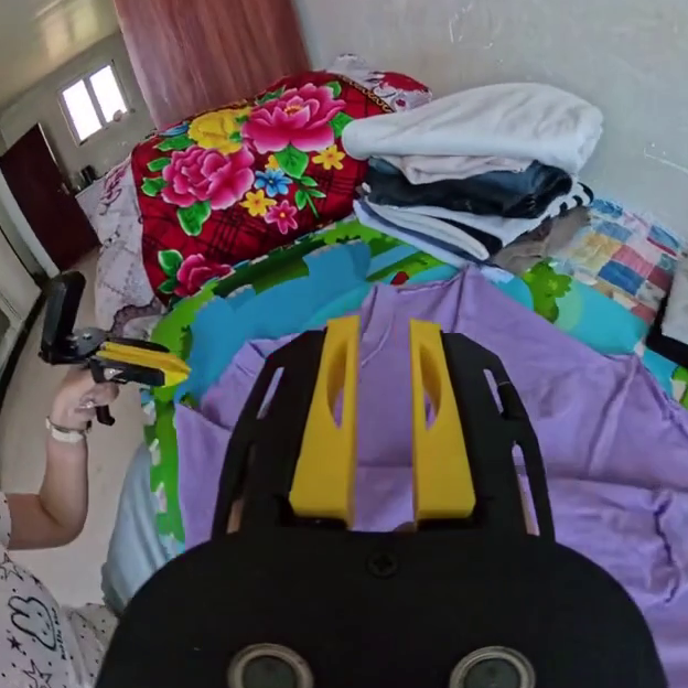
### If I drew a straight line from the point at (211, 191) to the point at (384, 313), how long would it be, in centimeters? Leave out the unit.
46.4

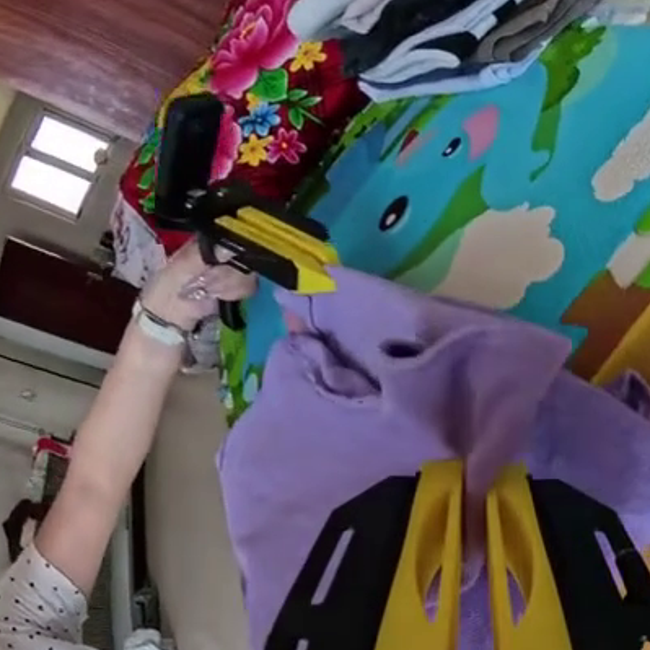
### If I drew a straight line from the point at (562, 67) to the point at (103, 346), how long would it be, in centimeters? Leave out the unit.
468.9

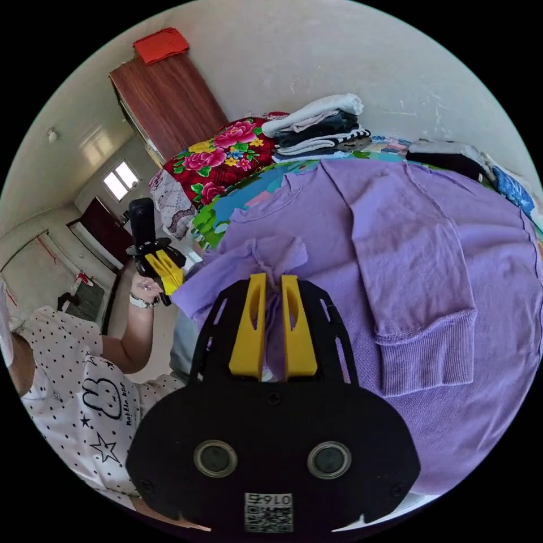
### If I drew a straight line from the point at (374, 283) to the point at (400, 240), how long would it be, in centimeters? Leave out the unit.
7.5

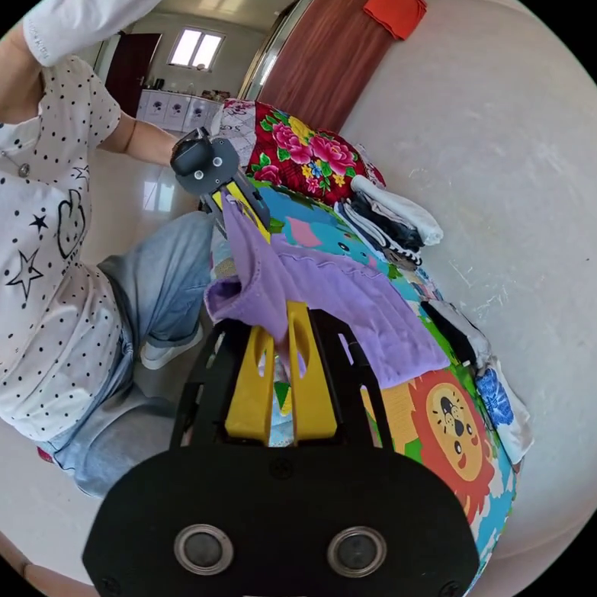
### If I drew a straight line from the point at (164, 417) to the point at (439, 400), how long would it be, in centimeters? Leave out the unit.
57.4

